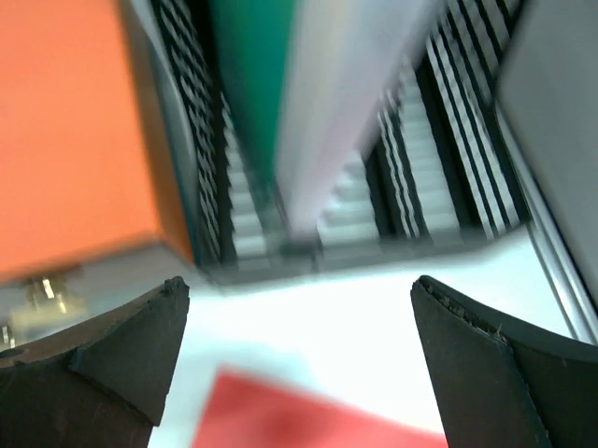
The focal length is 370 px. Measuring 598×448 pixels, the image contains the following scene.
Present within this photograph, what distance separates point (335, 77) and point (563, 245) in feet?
1.238

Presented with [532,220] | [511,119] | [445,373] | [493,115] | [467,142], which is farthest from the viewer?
[511,119]

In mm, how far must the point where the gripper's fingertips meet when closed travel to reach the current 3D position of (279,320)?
190

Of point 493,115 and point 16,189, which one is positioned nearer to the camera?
point 16,189

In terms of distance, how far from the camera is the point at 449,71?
14.10 inches

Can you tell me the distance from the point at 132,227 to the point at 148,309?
0.323 ft

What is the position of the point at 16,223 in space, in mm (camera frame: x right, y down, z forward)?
(-150, -2, 199)

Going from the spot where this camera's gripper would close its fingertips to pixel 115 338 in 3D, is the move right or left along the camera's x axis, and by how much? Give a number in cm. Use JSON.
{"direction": "left", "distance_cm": 4.2}

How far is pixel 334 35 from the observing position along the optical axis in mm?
113

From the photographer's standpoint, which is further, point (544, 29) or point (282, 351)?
point (544, 29)

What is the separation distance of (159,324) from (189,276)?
180mm

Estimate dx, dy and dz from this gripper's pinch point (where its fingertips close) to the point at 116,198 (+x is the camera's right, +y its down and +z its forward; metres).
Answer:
(-0.096, -0.039, 0.053)

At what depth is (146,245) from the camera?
0.664 ft

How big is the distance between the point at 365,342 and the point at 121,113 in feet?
0.852

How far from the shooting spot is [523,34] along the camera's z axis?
398 millimetres

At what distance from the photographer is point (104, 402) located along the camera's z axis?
8.6 centimetres

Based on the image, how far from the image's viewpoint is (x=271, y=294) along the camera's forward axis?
337 millimetres

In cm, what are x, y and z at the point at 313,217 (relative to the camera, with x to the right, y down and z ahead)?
(1.2, -0.6, 23.3)

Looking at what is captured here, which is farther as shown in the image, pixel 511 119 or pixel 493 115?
pixel 511 119

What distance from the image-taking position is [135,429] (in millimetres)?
102

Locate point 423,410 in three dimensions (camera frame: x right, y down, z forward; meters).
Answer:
(0.110, 0.154, 0.302)

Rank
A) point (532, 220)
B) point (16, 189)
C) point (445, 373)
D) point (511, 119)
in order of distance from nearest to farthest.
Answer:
point (445, 373)
point (16, 189)
point (532, 220)
point (511, 119)

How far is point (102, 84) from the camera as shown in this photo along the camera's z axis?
22.9cm

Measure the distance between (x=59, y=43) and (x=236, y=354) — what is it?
26.8 centimetres

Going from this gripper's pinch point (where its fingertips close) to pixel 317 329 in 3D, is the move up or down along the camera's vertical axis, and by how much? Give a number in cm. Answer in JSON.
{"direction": "down", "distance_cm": 6.8}

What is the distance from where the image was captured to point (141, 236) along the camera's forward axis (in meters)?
0.194

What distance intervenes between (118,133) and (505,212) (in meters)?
0.290
